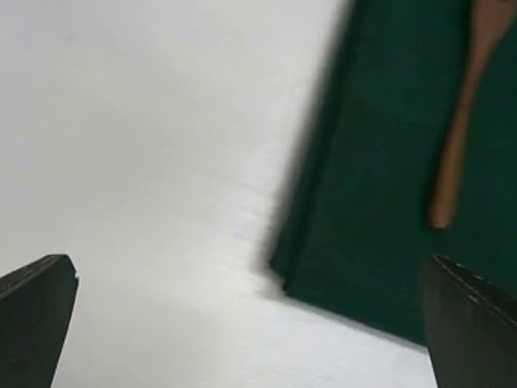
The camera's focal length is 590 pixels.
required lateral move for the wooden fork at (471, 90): Right
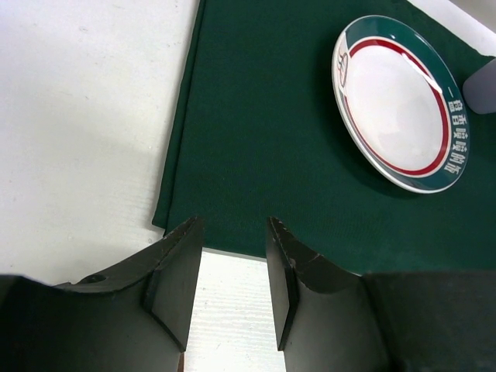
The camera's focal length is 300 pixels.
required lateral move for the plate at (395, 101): Right
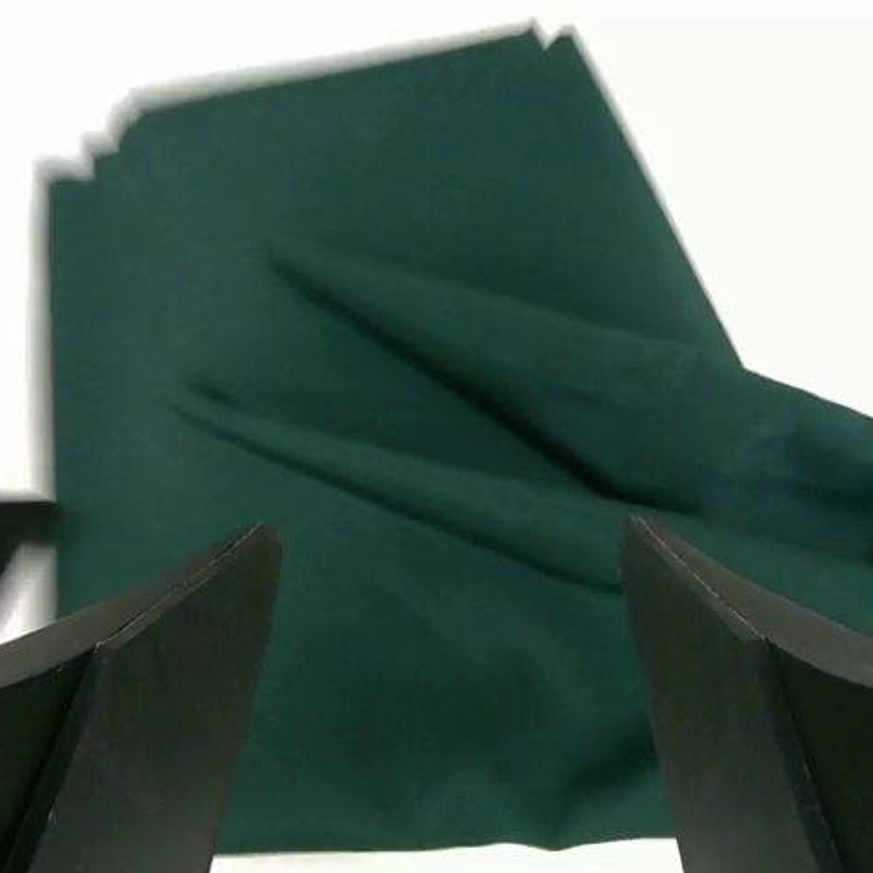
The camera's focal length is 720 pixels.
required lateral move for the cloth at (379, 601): Left
